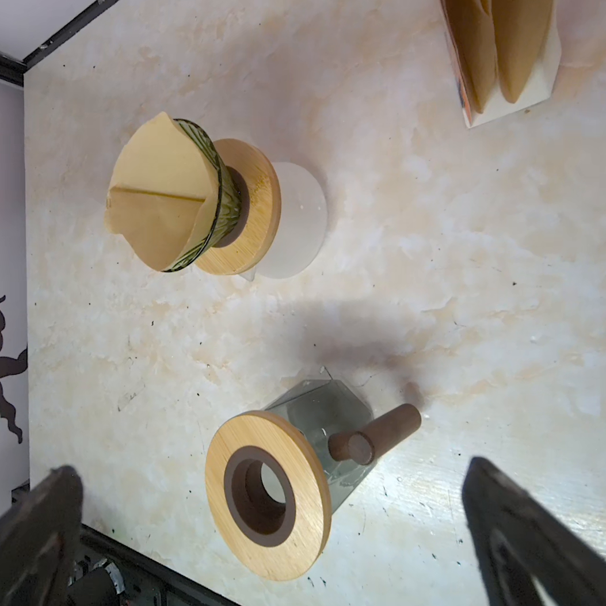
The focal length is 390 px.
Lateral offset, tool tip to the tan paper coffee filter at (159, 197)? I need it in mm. 80 mm left
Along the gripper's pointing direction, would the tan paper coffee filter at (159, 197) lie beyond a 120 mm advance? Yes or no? yes
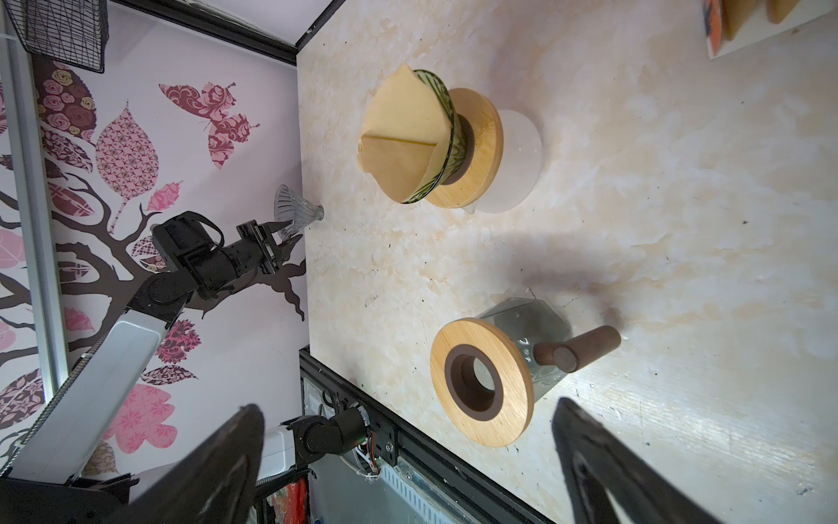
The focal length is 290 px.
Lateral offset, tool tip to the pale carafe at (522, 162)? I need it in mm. 114 mm right
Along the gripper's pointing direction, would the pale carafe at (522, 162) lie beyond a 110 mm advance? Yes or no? yes
